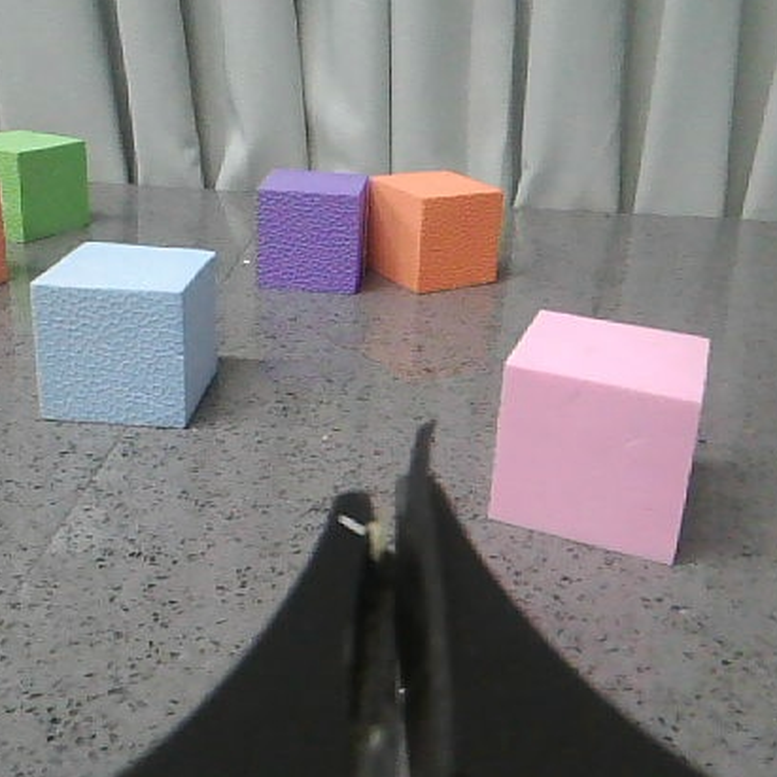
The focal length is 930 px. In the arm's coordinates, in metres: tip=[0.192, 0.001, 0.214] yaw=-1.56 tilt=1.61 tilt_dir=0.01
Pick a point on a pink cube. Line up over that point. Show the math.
Pink cube: at (600, 433)
Spot straight below the gripper: below the picture
Gap right in the picture ≈ 0.069 m
Gap up in the picture ≈ 0.171 m
Picture right, in the arm's axes = (cos(yaw), sin(yaw)) = (cos(-1.56), sin(-1.56)) = (0.011, -1.000)
Picture up, in the arm's axes = (-sin(yaw), cos(yaw)) = (1.000, 0.011)
Move = gap right × picture right + gap up × picture up = 0.069 × (0.011, -1.000) + 0.171 × (1.000, 0.011) = (0.172, -0.067) m
Goal = tip + move = (0.192, 0.001) + (0.172, -0.067) = (0.364, -0.066) m
Length of the move = √(0.172² + (-0.067)²) = 0.185 m
Lined up before the move (within 0.02 m)? 0.185 ≥ 0.02, so no
